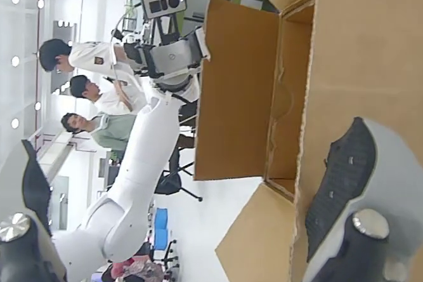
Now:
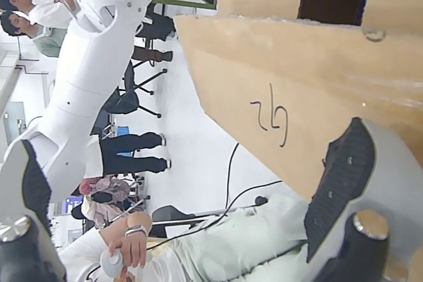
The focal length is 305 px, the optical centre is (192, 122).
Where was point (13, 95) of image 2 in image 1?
[61, 170]
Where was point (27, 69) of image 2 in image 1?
[78, 146]
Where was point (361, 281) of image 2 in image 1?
on the gripper
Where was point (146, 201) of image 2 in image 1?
out of view
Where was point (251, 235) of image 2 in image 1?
out of view
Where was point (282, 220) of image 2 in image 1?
out of view
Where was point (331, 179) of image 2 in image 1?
on the gripper
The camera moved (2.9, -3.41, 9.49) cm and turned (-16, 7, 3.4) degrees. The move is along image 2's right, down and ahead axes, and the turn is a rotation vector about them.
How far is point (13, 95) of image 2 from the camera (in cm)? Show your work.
Same point in image 1: (61, 170)
Lens distortion: small
With the camera's turn undone = (61, 170) rotated by (16, -7, -3.4) degrees = (16, 94)
Disparity in x = 16 - 13 = 3 px, too small to triangulate
Depth ≈ 615.6 cm
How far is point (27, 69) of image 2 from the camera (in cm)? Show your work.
Same point in image 1: (78, 146)
Lens distortion: small
With the camera's turn undone = (78, 146) rotated by (16, -7, -3.4) degrees = (30, 67)
Disparity in x = 30 - 27 = 3 px, too small to triangulate
Depth ≈ 610.1 cm
